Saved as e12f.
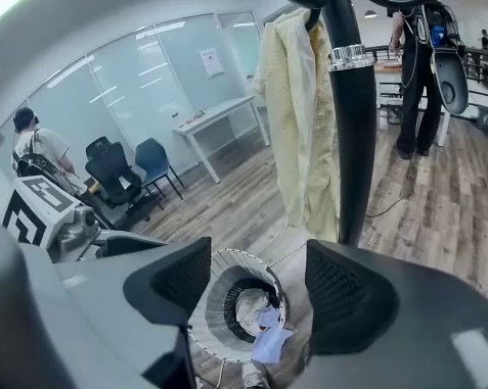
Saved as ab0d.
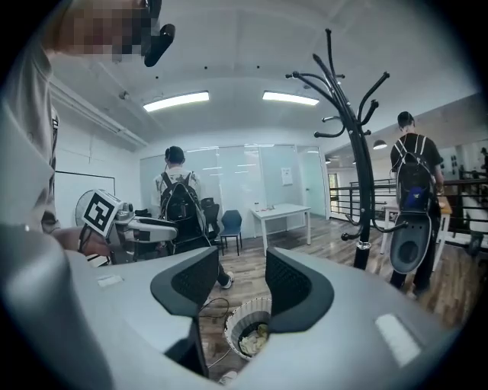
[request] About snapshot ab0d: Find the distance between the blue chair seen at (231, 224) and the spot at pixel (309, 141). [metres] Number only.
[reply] 3.18
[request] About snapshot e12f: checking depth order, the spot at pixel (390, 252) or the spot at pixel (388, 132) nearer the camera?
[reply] spot at pixel (390, 252)
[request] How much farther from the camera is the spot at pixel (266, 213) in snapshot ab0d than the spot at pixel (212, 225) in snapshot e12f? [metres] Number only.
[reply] 0.59
